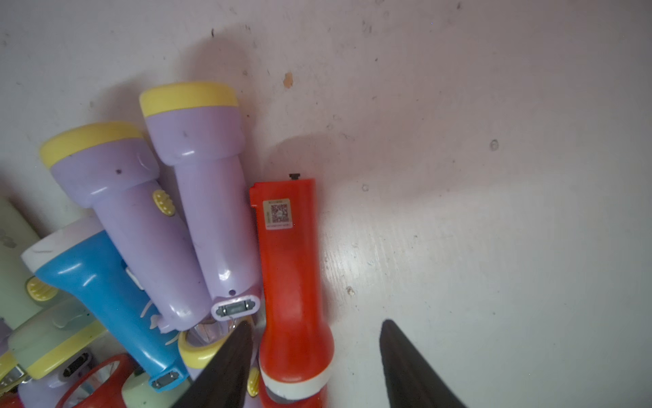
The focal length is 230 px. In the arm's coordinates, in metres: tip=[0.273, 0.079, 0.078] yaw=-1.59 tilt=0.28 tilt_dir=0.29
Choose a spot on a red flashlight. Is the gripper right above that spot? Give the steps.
Red flashlight: at (289, 268)
Where the gripper would land: (327, 262)
Offset right in the image ≈ -0.020 m
Offset up in the image ≈ 0.011 m (measured in the arm's xy plane; from this camera angle, the point appears below the landing spot)
Image right, in the arm's axes = (cos(yaw), sin(yaw)) = (cos(-1.59), sin(-1.59)) = (-0.019, -1.000)
Image up, in the arm's axes = (-sin(yaw), cos(yaw)) = (1.000, -0.019)
Move = offset right × image right + offset up × image up = -0.020 × (-0.019, -1.000) + 0.011 × (1.000, -0.019) = (0.011, 0.020) m
Target = tip + move = (0.273, 0.079) + (0.011, 0.020) = (0.284, 0.099) m
Distance to move = √(0.011² + 0.020²) = 0.023 m
Lined up (within 0.02 m)? 0.023 ≥ 0.02, so no
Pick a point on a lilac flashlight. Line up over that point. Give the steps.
Lilac flashlight: at (211, 211)
Where the gripper would land: (327, 262)
Offset right in the image ≈ -0.061 m
Offset up in the image ≈ 0.040 m
Image right, in the arm's axes = (cos(yaw), sin(yaw)) = (cos(-1.59), sin(-1.59)) = (-0.019, -1.000)
Image up, in the arm's axes = (-sin(yaw), cos(yaw)) = (1.000, -0.019)
Move = offset right × image right + offset up × image up = -0.061 × (-0.019, -1.000) + 0.040 × (1.000, -0.019) = (0.041, 0.060) m
Target = tip + move = (0.273, 0.079) + (0.041, 0.060) = (0.314, 0.139) m
Distance to move = √(0.041² + 0.060²) = 0.073 m
Already lined up (within 0.02 m)? 0.073 ≥ 0.02, so no
